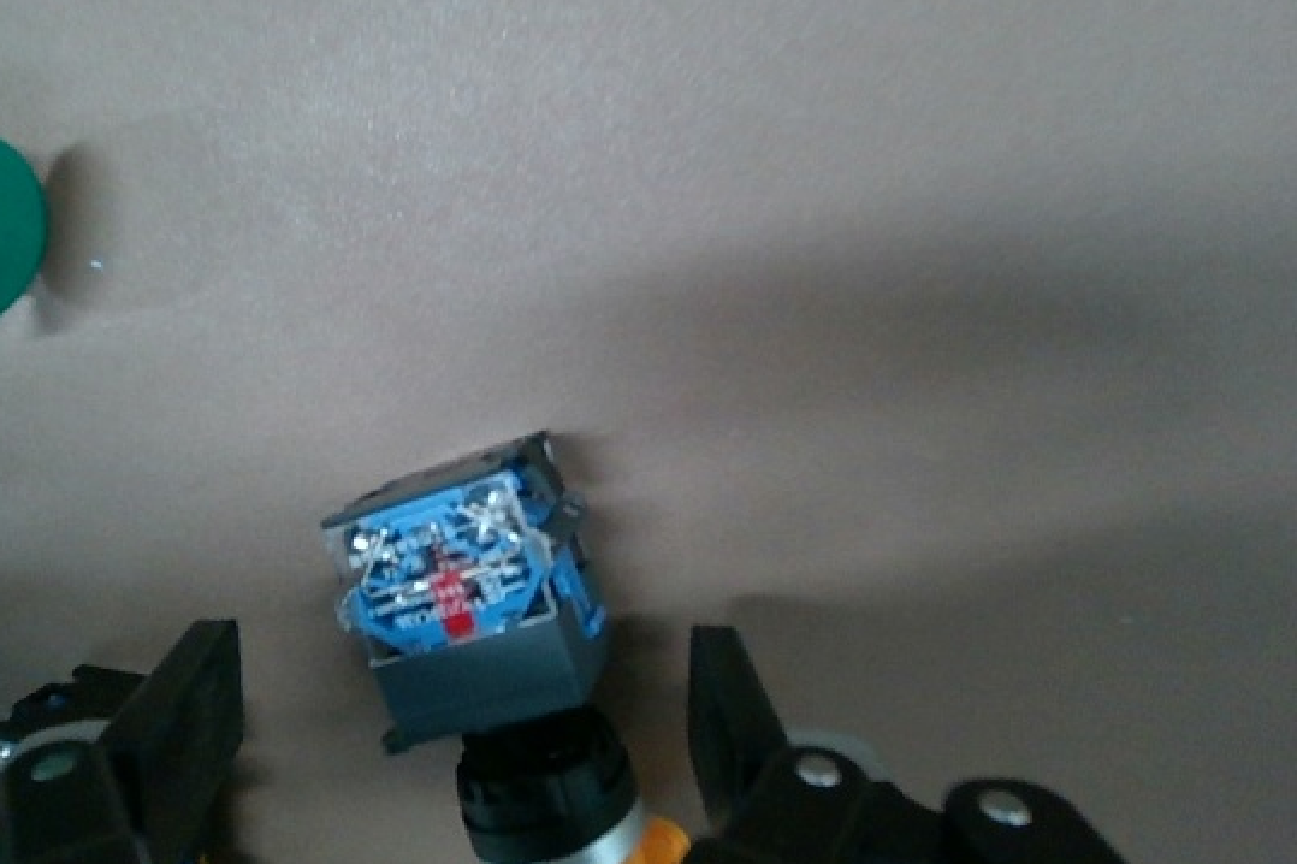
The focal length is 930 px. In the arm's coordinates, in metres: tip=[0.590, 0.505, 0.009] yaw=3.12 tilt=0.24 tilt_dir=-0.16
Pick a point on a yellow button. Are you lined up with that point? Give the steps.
Yellow button: pixel (472, 614)
Going straight down, the gripper lands at: (471, 660)
Error right in the picture ≈ 0.006 m
Error up in the picture ≈ 0.016 m
Picture right, in the arm's axes = (cos(yaw), sin(yaw)) = (cos(3.12), sin(3.12)) = (-1.000, 0.022)
Picture up, in the arm's axes = (-sin(yaw), cos(yaw)) = (-0.022, -1.000)
Move = error right * picture right + error up * picture up = 0.006 * (-1.000, 0.022) + 0.016 * (-0.022, -1.000) = (-0.006, -0.016) m
New position = tip + move = (0.590, 0.505) + (-0.006, -0.016) = (0.584, 0.489) m
Length of the move = sqrt((-0.006)^2 + (-0.016)^2) = 0.017 m
Lined up (within 0.02 m)? 0.017 < 0.02, so yes
